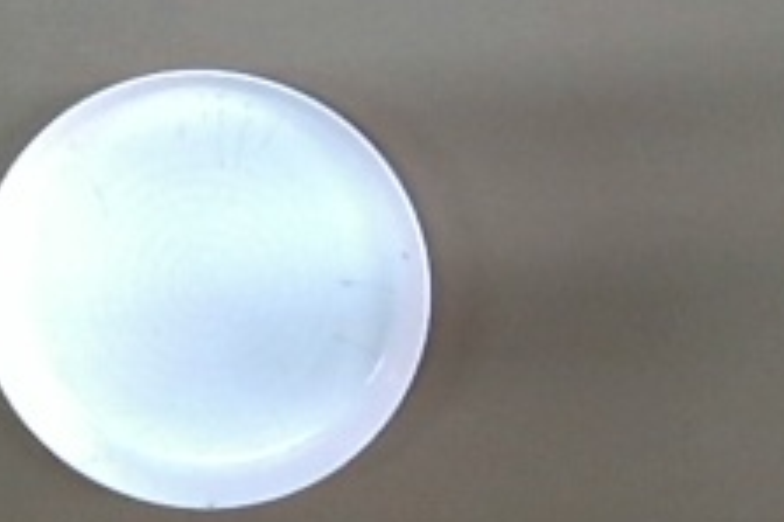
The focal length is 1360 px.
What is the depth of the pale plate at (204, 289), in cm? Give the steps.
Actual size ≈ 18.4 cm
Edges: (203, 71), (203, 506)
Size in pixels = 506 - 71 = 435 px
Depth = focal length * actual size / size in pixels = 1360 * 18.4 / 435 = 57.5 cm
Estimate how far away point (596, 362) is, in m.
0.58
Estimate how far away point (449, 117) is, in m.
0.56
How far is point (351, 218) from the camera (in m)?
0.56
